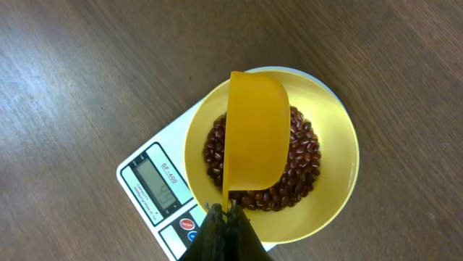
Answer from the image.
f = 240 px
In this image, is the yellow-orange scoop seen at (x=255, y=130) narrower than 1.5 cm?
no
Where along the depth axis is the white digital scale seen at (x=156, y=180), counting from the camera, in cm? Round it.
23
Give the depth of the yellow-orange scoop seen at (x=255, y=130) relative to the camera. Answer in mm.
102
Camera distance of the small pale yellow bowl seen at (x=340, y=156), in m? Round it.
0.17
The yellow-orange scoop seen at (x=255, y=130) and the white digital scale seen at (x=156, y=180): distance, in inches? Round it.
7
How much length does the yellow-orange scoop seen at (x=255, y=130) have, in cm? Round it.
6
